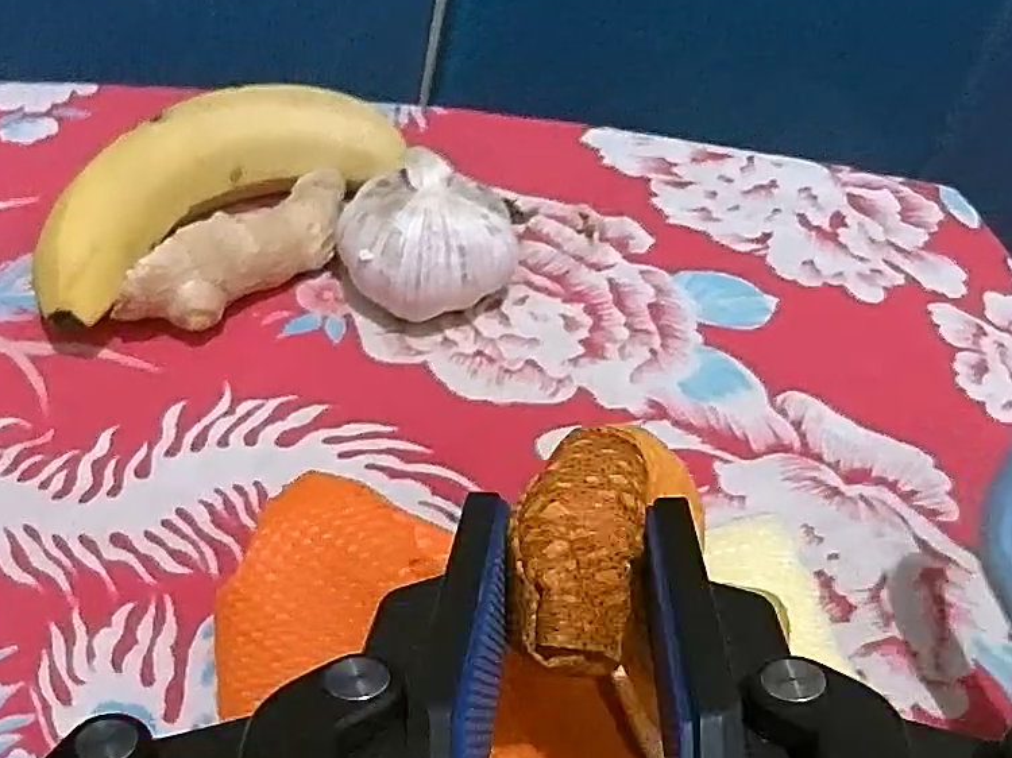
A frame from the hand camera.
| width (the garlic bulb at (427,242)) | 5.1 centimeters |
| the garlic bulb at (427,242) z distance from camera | 23.5 centimeters |
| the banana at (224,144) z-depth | 25.2 centimeters |
